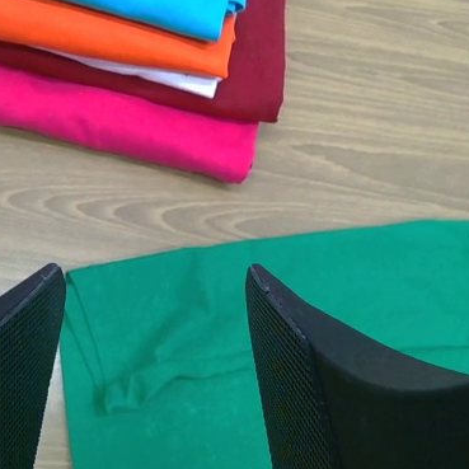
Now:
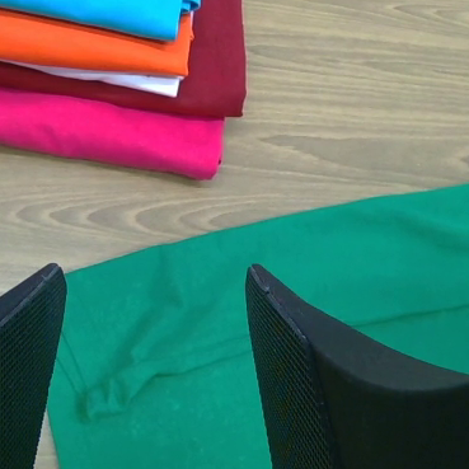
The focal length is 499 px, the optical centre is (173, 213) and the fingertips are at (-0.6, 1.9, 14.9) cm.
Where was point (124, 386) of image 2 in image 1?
[144, 384]
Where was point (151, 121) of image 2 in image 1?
[186, 120]
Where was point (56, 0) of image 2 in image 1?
out of view
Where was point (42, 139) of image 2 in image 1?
[75, 129]
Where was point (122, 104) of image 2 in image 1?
[158, 102]
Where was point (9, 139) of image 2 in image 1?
[42, 127]
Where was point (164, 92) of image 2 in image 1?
[201, 92]
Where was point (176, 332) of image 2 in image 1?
[201, 336]
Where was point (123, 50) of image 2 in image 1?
[165, 47]
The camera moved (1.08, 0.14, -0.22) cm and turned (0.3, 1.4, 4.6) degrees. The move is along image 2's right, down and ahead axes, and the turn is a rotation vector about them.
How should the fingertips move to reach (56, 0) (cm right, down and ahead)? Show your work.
In image 1: out of view, so can't triangulate
Depth ~ 31.4 cm
Right of the camera = (x - centre x) * depth / focal length = (56 - 173) * 31.4 / 499 = -7.4 cm
Down from the camera = (y - centre y) * depth / focal length = (0 - 213) * 31.4 / 499 = -13.4 cm
From the fingertips = (right, down, depth) - fingertips = (-7.4, -13.4, 31.4) - (-0.6, 1.9, 14.9) = (-6.8, -15.3, 16.5) cm
Is that point where the fingertips would close? no
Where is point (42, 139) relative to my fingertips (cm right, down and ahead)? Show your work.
In image 1: (75, 129)
Lens distortion: small
Without the rotation = (75, 129) rotated by (-0.3, -1.4, -4.6) degrees = (56, 140)
Disparity in x = 56 - 42 = 14 px
Pixels from centre = 56 - 173 = -117 px
Depth = (focal length * move right - pixels from centre * move ahead) / disparity = (499 * 1.08 - (-117) * (-0.22)) / 14 = (538.92 - 25.74) / 14 = 513.18 / 14 = 36.7 cm
Right of the camera = (x - centre x) * depth / focal length = (42 - 173) * 36.7 / 499 = -9.6 cm
Down from the camera = (y - centre y) * depth / focal length = (139 - 213) * 36.7 / 499 = -5.4 cm
From the fingertips = (right, down, depth) - fingertips = (-9.6, -5.4, 36.7) - (-0.6, 1.9, 14.9) = (-9.0, -7.3, 21.8) cm
Is that point where the fingertips would close? no
